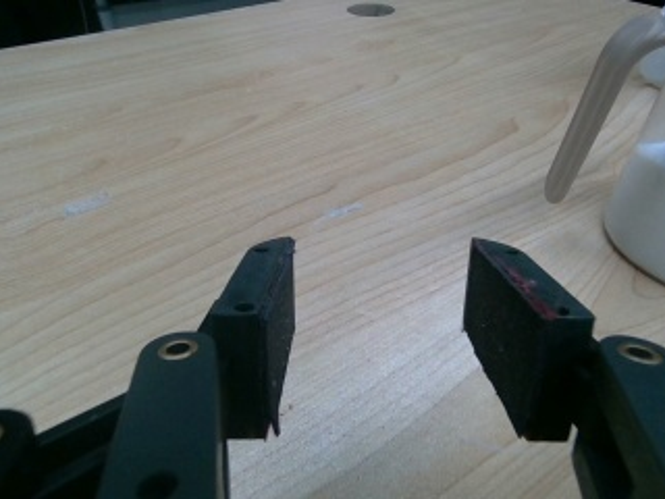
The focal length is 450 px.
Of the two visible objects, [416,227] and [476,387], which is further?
[416,227]

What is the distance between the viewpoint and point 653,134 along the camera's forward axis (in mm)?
169

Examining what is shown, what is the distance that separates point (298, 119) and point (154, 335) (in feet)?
0.561

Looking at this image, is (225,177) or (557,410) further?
(225,177)

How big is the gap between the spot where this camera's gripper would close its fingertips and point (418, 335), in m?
0.056

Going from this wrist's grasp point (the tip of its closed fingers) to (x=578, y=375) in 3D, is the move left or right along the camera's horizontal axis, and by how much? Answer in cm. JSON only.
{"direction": "right", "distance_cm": 2.8}

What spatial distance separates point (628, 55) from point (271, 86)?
0.233 metres

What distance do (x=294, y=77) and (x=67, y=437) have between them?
0.312 m

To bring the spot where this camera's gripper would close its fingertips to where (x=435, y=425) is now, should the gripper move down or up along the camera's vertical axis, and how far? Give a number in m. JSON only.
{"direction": "down", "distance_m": 0.046}

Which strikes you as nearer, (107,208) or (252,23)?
(107,208)

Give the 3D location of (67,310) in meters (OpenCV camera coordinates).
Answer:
(-0.101, 0.023, 0.172)

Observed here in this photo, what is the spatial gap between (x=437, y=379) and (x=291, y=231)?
92mm

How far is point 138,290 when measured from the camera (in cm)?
17.9

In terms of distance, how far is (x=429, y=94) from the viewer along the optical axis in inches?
12.17

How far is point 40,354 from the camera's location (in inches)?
6.21

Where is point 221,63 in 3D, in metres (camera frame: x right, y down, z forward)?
(-0.088, -0.147, 0.356)

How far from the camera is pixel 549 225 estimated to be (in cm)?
20.5

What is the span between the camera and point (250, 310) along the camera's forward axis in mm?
76

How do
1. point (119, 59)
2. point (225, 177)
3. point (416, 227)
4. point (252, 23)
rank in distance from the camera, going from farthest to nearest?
point (252, 23)
point (119, 59)
point (225, 177)
point (416, 227)

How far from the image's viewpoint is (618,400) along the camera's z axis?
0.195ft

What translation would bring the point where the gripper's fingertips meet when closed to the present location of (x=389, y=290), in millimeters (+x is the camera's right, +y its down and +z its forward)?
(11, 8, 64)

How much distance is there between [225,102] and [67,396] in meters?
0.215

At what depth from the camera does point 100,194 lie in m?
0.228

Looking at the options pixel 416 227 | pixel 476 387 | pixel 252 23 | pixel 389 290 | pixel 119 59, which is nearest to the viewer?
pixel 476 387

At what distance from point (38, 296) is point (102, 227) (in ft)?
0.141

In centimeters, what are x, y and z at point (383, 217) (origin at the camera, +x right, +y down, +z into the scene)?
(2.4, -1.5, 21.1)

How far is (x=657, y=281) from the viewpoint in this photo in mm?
178
